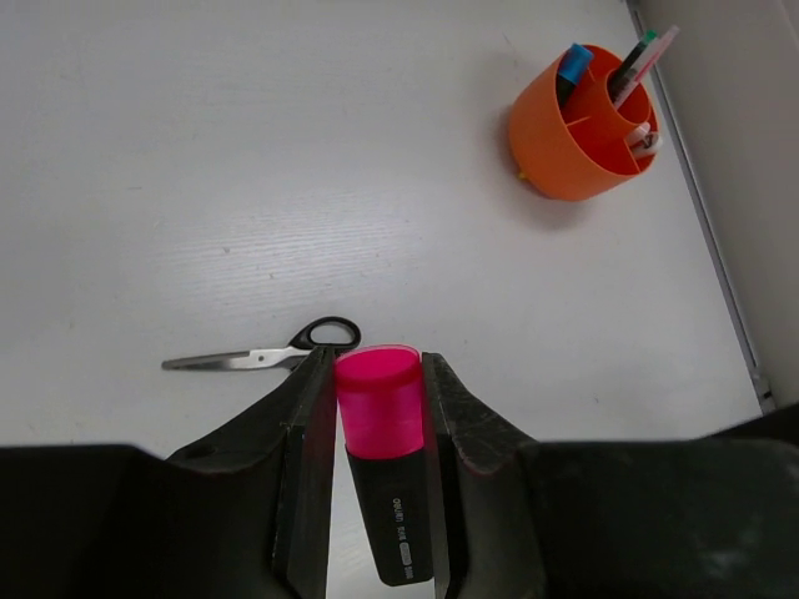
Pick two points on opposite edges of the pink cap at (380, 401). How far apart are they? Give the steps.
Real size ≈ 3.4 cm
Edges: (376, 348), (386, 458)
Apparent size = √((386 − 376)² + (458 − 348)²) = 110 px
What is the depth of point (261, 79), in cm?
44.2
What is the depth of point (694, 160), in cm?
75.3
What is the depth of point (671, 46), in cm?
75.0
